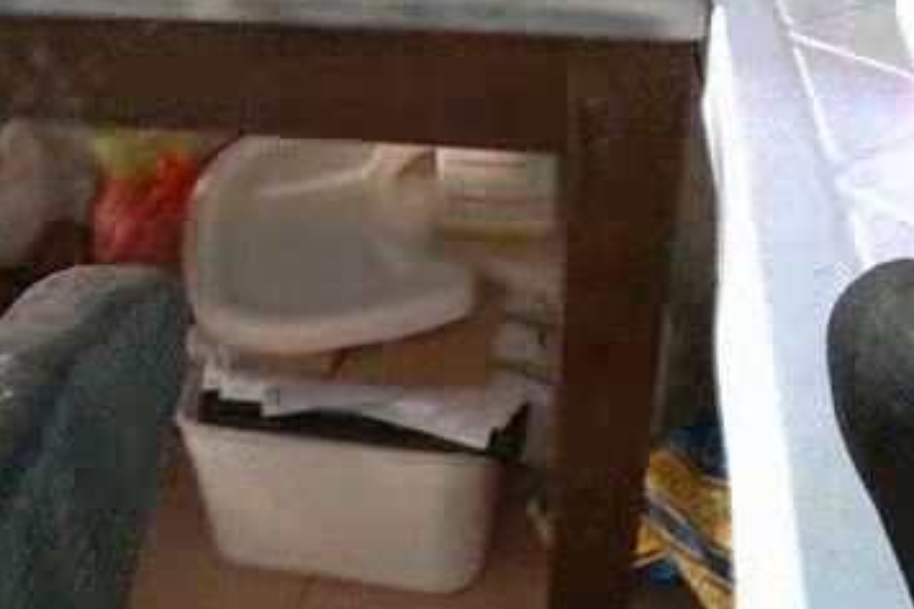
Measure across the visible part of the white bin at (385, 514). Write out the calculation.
Real size: about 30.3 cm
Edges: (196, 471), (489, 538)
Size in pixels = sqrt((489 - 196)^2 + (538 - 471)^2) = 301 px
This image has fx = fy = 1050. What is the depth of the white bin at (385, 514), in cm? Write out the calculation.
Depth = focal length * real size / size in pixels = 1050 * 30.3 / 301 = 105.7 cm
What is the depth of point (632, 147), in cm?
56.6
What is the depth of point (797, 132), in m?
0.362
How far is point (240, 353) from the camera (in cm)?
101.9
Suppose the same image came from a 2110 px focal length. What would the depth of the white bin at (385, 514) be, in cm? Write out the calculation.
Depth = focal length * real size / size in pixels = 2110 * 30.3 / 301 = 212.4 cm
